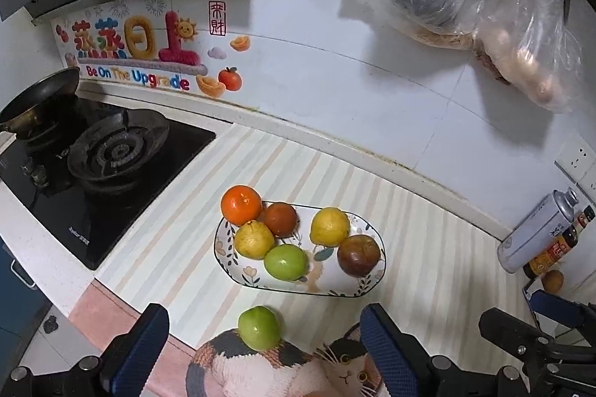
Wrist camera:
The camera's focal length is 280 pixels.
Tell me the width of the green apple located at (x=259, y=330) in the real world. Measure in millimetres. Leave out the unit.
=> 52
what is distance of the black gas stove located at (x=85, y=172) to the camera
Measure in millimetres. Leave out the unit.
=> 486
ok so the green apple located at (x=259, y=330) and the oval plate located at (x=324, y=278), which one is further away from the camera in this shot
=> oval plate
